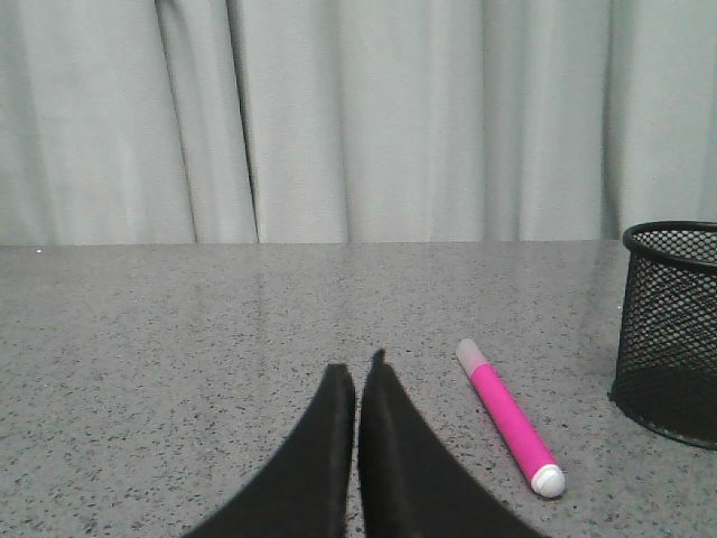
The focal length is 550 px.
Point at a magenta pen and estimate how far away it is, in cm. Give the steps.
Position in the image: (539, 465)
Edges: (497, 425), (522, 411)
Span in the image = sqrt((522 - 497)**2 + (425 - 411)**2) = 29 px
True span ~ 1.4 cm
Depth = focal length * true span / span in the image = 550 * 1.4 / 29 = 26.6 cm
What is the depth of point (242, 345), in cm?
39.4
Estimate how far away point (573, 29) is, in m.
0.567
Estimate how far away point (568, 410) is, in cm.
31.2
